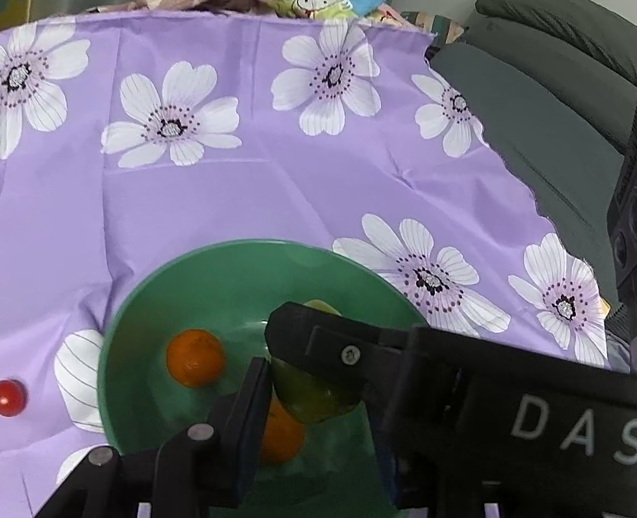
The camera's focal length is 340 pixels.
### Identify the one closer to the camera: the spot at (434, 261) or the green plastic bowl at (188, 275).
the green plastic bowl at (188, 275)

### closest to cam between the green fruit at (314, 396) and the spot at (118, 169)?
the green fruit at (314, 396)

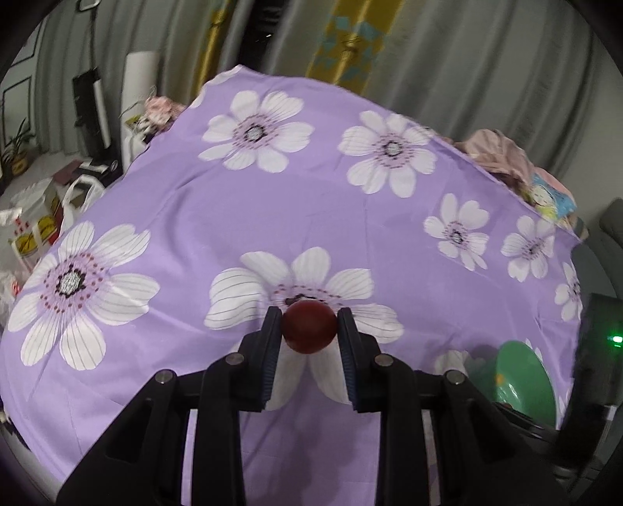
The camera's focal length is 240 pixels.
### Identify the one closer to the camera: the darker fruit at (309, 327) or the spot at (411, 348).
the darker fruit at (309, 327)

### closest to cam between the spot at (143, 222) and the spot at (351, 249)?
the spot at (143, 222)

